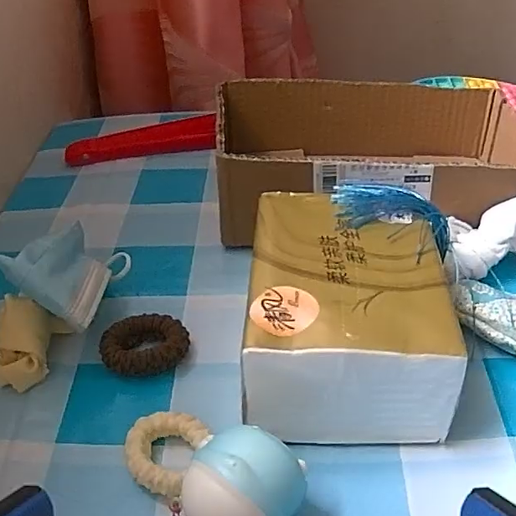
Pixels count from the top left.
[request] If a finger tracing straight across the picture must touch the blue round toy seen at (x=245, y=491) before the gold tissue pack seen at (x=349, y=319), does it start from the right or left?
[reply] left
[request] If the gold tissue pack seen at (x=349, y=319) and the blue round toy seen at (x=245, y=491) exchange spots in this image, where does the blue round toy seen at (x=245, y=491) sit relative to the gold tissue pack seen at (x=349, y=319), left or right?
[reply] right
